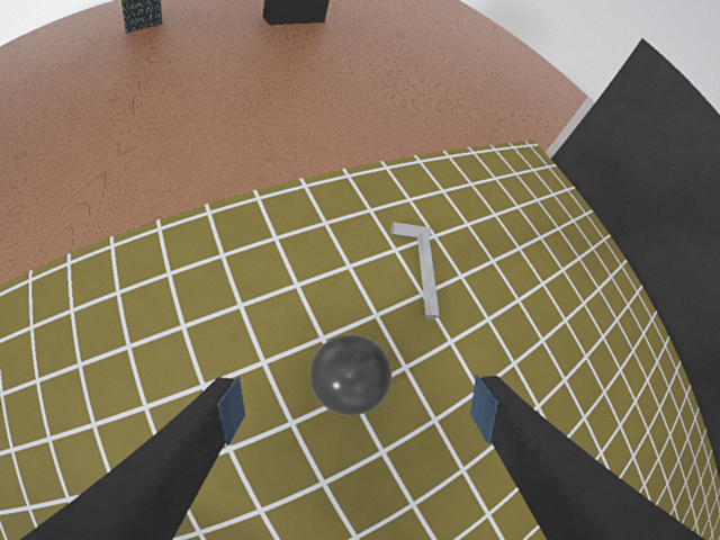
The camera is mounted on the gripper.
Prompt: move needed by the fingertips to reach the hex key at (x=424, y=263), gripper frame
Give it in mm.
Response: right: 47, then up: 23, then forward: 139

Prompt: In the left-right direction, how far is the ball at (x=350, y=375) from the fingers, in mm?
Response: left: 3

Prompt: left or right for the surface at (x=182, y=297)
Response: left

